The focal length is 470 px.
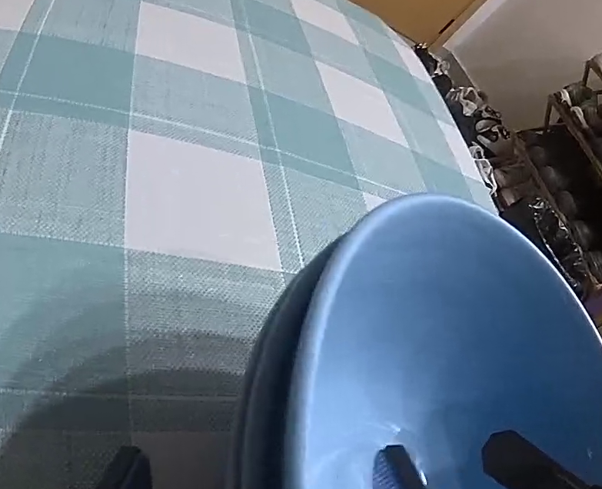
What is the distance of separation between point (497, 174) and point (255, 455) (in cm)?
182.8

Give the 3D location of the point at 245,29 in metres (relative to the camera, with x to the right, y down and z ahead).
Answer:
(-0.041, -0.175, 0.351)

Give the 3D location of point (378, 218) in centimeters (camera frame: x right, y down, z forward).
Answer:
(1.8, -0.6, 10.7)

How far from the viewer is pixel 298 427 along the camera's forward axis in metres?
0.066

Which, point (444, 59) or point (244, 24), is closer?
point (244, 24)

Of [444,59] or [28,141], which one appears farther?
[444,59]

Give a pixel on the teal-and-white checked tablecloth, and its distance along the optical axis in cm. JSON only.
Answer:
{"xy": [54, 144], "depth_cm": 19.3}

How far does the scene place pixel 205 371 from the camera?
6.90 inches

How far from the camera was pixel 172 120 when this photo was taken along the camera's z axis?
0.801 ft

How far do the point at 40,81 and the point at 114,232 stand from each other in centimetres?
10.2

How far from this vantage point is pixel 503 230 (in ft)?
0.479

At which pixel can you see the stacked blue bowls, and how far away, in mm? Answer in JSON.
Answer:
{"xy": [446, 375], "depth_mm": 169}

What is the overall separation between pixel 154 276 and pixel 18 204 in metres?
0.066

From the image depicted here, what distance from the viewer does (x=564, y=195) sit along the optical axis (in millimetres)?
1408

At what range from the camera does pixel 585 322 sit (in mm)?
157

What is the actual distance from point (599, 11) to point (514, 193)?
0.996 metres

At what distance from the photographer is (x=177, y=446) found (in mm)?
152

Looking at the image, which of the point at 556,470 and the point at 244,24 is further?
the point at 244,24

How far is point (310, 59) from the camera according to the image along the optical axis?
38.1 centimetres
